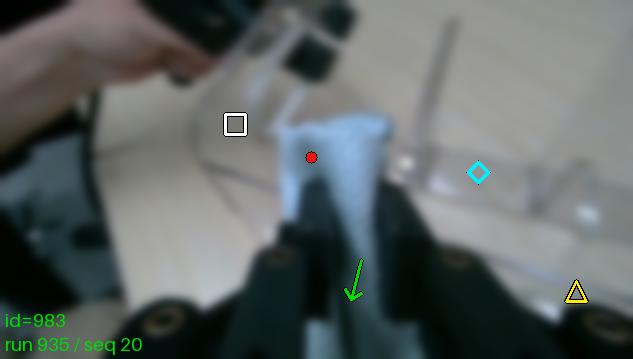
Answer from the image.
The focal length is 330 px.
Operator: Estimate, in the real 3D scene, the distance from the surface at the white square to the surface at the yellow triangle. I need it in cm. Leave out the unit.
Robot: 30.4
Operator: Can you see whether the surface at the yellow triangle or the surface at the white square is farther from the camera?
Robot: surface at the white square
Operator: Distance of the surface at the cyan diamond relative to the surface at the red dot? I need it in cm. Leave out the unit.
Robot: 20.5
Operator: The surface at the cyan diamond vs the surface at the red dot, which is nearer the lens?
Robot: surface at the red dot
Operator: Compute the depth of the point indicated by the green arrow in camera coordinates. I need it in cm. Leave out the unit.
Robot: 8.5
